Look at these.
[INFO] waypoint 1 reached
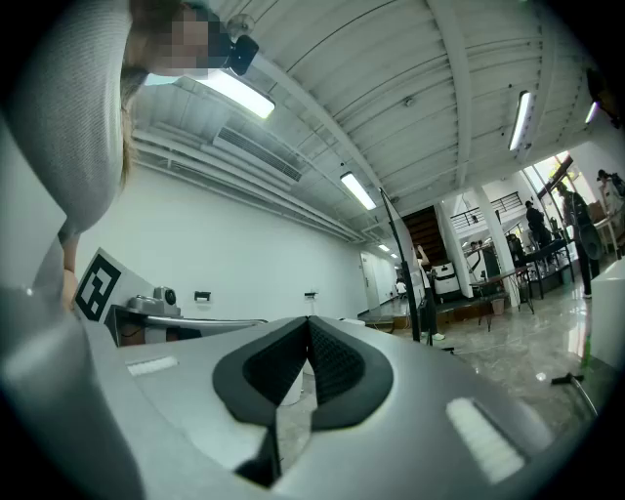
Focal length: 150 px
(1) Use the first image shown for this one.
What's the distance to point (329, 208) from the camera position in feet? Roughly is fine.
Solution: 10 ft
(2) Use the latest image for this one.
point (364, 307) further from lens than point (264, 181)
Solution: yes
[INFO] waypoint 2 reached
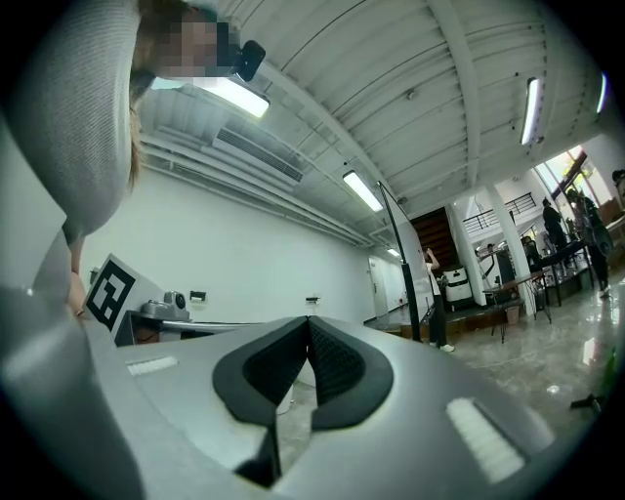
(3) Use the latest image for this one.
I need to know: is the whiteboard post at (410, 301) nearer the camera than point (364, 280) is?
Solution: yes
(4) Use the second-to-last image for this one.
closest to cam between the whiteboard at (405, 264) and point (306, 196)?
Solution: the whiteboard at (405, 264)
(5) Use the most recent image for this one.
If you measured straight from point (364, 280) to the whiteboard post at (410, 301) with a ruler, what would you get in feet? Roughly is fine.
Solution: 11 ft
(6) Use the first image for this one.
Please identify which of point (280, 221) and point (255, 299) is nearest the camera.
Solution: point (255, 299)
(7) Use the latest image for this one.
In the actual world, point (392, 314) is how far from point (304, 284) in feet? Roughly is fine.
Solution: 11 ft
